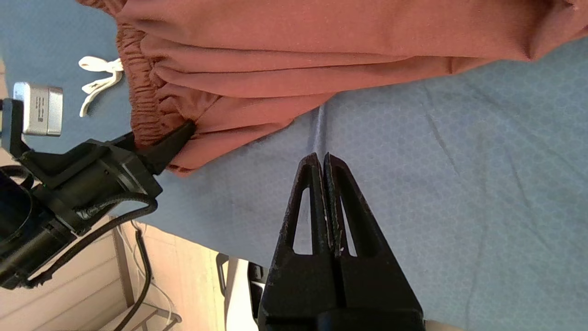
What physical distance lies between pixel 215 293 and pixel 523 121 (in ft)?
4.705

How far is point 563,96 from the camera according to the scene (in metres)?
0.190

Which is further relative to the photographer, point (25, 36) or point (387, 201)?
point (25, 36)

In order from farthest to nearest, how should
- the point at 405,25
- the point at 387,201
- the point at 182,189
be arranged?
the point at 182,189 > the point at 387,201 > the point at 405,25

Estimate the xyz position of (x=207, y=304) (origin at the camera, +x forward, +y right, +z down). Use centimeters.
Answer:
(141.9, -42.5, 67.0)

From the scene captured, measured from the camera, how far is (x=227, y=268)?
3.072 ft

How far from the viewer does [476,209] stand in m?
0.222

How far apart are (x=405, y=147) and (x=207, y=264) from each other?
1.298 metres

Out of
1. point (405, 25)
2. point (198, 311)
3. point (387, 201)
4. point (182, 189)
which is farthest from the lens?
point (198, 311)

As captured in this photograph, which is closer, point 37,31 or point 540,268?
point 540,268

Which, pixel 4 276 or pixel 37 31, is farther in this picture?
pixel 37 31

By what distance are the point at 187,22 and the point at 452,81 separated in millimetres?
210

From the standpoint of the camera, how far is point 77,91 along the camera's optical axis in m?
0.408

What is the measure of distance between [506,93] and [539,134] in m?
0.036

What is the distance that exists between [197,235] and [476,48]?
1.204ft

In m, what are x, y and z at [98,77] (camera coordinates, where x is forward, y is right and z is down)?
(0.382, -0.257, -0.116)

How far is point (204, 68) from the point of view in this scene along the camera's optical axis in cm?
25.9

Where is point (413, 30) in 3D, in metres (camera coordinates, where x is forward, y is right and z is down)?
(0.187, 0.075, -0.086)

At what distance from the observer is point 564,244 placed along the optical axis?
202mm

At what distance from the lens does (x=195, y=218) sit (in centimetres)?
38.3

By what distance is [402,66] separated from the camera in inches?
8.45

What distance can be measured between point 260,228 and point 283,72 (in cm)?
17.2

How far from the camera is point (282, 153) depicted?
0.284 metres
